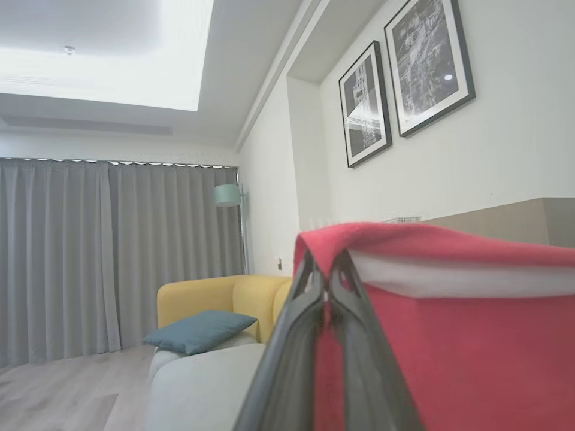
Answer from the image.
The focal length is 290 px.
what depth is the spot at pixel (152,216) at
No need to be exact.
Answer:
Approximately 368 cm.
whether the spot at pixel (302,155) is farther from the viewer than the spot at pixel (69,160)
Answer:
No
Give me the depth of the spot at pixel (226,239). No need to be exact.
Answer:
It's 392 cm away.
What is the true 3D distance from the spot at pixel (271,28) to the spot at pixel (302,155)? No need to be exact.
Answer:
My estimate is 92 cm.
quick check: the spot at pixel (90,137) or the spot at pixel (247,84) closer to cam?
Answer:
The spot at pixel (247,84) is nearer.
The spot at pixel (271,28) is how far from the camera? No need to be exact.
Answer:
About 215 cm from the camera.
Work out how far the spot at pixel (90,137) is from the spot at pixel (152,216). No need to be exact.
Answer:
Close to 111 cm.
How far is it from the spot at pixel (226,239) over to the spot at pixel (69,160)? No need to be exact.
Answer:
Estimated: 190 cm.
